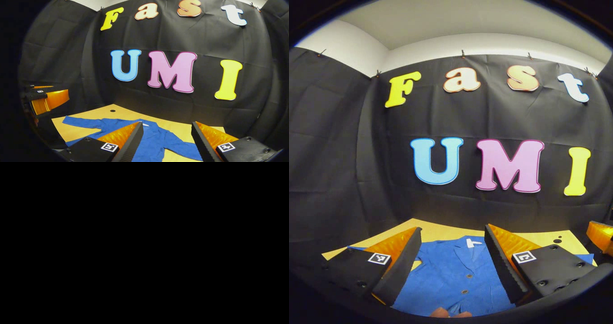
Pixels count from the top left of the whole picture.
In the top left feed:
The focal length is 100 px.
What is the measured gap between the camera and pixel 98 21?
0.996m

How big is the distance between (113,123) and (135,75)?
1.557 ft

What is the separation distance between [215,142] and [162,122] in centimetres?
76.7

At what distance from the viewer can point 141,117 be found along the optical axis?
844 millimetres

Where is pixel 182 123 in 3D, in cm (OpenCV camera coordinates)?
(30.1, 41.4, 75.1)

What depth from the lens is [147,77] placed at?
80.4cm

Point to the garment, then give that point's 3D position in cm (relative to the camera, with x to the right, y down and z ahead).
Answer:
(150, 148), at (0.5, 40.6, 42.8)

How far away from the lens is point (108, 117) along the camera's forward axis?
78.5cm

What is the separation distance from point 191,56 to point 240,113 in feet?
2.115

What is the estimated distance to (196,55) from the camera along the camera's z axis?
0.593m

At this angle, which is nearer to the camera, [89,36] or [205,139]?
[205,139]

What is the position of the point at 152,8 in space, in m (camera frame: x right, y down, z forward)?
(0.028, -0.730, 0.690)

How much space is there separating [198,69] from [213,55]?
15.3cm

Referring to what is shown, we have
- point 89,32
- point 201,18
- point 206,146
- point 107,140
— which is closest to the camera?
point 206,146

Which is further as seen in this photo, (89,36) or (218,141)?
(89,36)

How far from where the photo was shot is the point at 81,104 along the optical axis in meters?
1.047

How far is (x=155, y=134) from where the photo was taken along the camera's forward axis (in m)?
0.569

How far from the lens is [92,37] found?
1.018 meters
